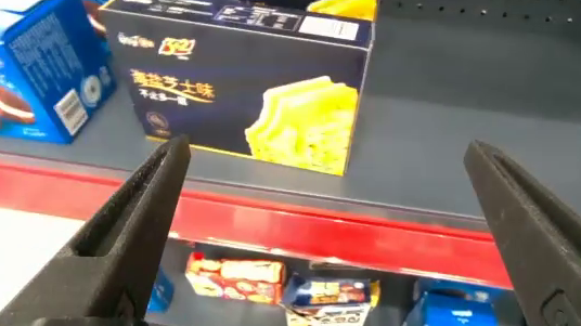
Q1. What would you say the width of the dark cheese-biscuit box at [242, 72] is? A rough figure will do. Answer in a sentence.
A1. Width-wise, the dark cheese-biscuit box at [242, 72] comes in at 11 centimeters.

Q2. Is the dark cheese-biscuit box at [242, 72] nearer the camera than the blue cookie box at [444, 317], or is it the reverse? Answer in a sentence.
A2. Between the dark cheese-biscuit box at [242, 72] and the blue cookie box at [444, 317], the one more in the foreground is the dark cheese-biscuit box.

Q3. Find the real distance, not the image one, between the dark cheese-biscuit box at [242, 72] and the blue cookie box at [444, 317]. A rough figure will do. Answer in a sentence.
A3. The distance from the dark cheese-biscuit box at [242, 72] to the blue cookie box at [444, 317] is 44 centimeters.

